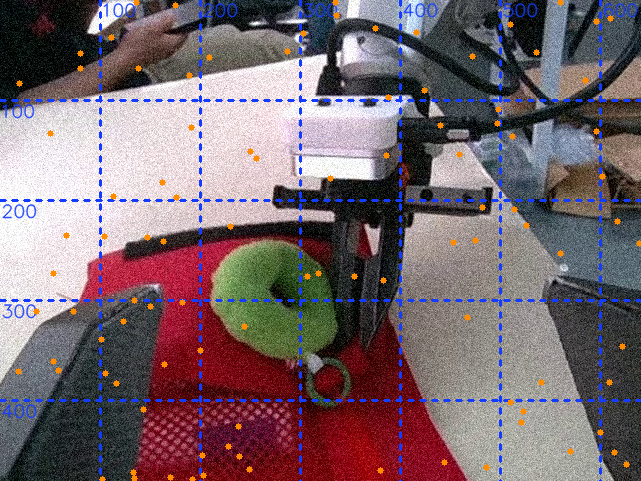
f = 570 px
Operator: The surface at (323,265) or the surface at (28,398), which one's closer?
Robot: The surface at (28,398).
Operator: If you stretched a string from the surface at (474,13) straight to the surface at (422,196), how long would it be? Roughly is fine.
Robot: About 11 centimetres.
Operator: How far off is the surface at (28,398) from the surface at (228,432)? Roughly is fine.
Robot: About 20 centimetres.
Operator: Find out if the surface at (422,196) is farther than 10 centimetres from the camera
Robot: Yes.
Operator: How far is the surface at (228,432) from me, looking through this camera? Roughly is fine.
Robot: About 25 centimetres.
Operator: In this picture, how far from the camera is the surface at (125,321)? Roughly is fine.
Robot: About 9 centimetres.
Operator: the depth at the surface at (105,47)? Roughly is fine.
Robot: About 96 centimetres.
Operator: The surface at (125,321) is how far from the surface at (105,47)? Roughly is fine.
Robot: About 100 centimetres.
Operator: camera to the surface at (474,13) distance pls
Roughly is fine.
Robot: About 30 centimetres.
